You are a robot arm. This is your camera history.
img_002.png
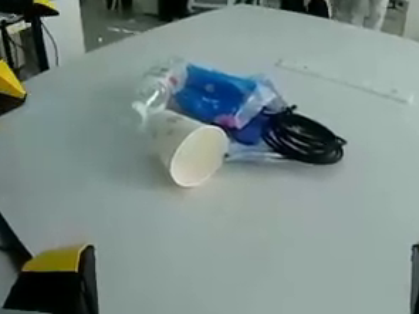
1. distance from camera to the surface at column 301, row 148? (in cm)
35.4
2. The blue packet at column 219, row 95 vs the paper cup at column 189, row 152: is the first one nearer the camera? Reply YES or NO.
NO
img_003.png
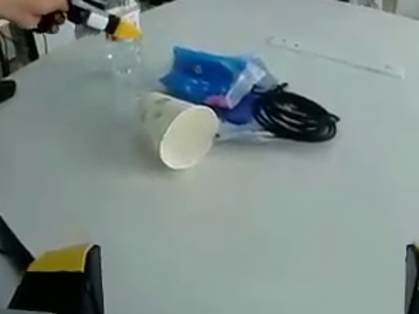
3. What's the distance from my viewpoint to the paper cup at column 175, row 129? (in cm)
30.6
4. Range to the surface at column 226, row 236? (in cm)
26.5
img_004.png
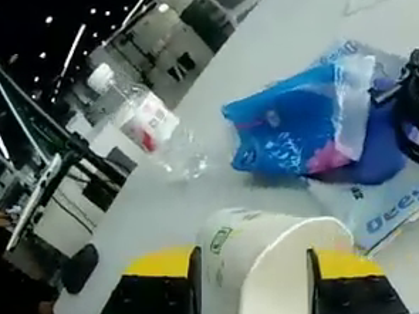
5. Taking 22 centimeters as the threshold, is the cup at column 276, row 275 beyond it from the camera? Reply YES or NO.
NO
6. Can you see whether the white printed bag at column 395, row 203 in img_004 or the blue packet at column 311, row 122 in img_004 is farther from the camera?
blue packet
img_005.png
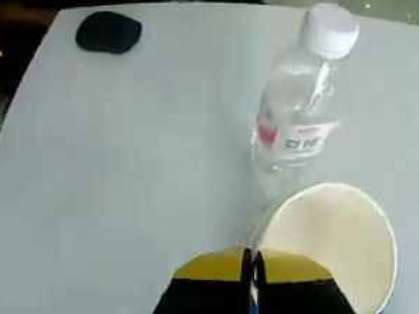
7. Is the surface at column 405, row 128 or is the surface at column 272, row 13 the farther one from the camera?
surface at column 272, row 13
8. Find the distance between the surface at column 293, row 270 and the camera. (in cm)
9.4
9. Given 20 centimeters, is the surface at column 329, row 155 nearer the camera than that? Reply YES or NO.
NO
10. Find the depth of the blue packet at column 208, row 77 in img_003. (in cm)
42.3
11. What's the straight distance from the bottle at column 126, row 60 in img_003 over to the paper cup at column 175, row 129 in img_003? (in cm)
25.8
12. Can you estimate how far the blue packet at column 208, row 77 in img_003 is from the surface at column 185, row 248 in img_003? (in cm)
25.5
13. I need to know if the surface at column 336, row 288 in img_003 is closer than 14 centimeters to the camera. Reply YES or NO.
NO
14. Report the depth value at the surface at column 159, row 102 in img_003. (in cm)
32.7
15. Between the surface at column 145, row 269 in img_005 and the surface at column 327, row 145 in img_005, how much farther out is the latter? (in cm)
5.9
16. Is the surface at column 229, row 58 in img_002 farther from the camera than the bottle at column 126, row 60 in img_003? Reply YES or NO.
YES
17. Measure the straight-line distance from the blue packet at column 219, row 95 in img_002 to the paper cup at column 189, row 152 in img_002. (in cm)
14.7
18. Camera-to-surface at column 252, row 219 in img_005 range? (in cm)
26.8
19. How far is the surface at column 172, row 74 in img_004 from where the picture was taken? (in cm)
546.1
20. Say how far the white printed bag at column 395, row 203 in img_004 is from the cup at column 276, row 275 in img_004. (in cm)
7.5
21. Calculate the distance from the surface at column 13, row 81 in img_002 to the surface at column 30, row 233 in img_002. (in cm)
15.8
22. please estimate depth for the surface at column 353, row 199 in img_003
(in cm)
28.3
